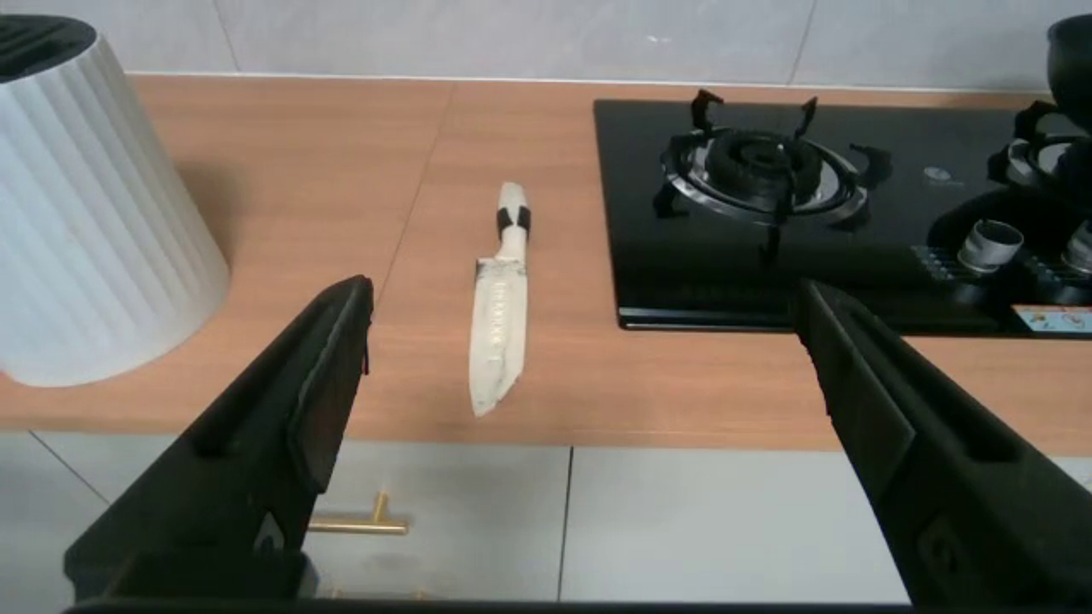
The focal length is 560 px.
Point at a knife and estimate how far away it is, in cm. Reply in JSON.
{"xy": [495, 324], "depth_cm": 44.1}
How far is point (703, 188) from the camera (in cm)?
60.6
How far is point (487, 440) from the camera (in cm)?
38.4
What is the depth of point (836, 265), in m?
0.52
